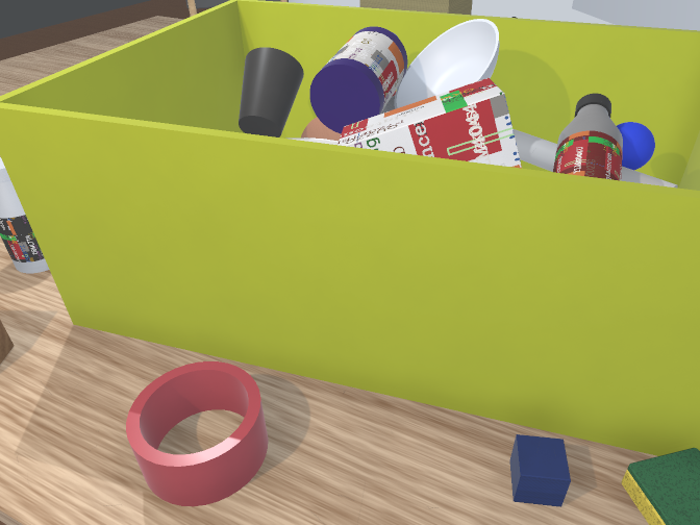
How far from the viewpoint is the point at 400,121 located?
1.318 feet

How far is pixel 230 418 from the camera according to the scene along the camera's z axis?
0.457 m

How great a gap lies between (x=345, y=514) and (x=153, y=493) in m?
0.140

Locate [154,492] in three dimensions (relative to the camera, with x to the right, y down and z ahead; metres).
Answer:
(-0.139, 0.164, 0.403)

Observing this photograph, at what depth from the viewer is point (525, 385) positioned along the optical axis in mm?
415

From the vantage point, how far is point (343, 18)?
0.689 metres

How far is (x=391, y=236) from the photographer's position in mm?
375

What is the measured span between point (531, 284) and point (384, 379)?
0.519 ft

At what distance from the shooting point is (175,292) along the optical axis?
0.479 meters

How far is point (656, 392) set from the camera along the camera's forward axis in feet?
1.244

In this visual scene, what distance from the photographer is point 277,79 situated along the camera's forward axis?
591 mm

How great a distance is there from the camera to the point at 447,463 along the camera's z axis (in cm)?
41.6

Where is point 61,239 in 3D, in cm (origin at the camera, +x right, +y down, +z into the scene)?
(-24.5, -2.0, 48.5)

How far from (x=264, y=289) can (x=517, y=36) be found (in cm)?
43.3

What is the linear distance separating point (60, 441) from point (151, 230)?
7.05 inches

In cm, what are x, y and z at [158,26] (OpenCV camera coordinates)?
(-51.0, -63.2, 150.9)
